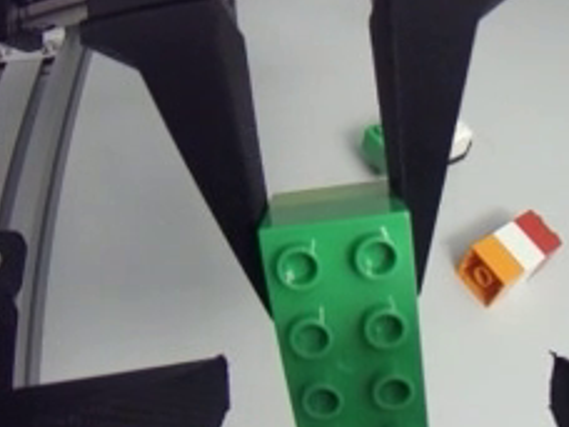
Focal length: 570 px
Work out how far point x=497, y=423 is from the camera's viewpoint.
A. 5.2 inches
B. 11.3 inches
B.
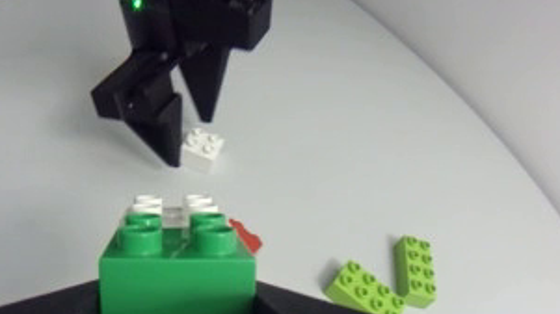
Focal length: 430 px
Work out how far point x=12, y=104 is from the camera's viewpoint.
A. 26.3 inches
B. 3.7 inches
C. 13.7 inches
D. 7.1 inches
C.
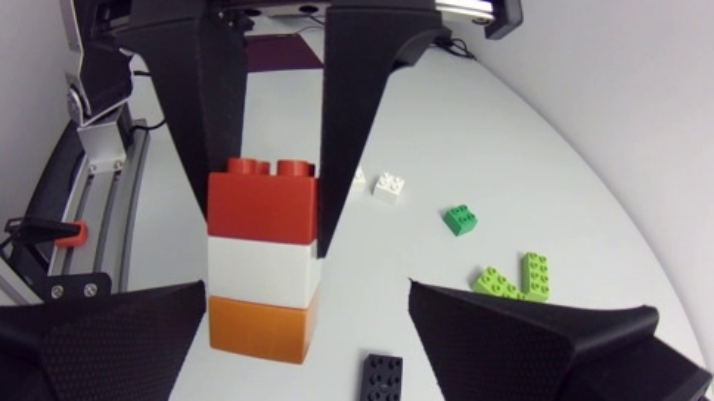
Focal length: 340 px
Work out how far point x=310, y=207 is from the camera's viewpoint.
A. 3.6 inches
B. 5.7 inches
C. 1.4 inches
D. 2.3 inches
A.
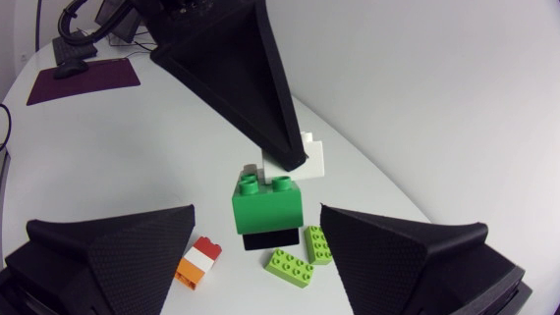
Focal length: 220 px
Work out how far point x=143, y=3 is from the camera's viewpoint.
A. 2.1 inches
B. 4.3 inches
A.
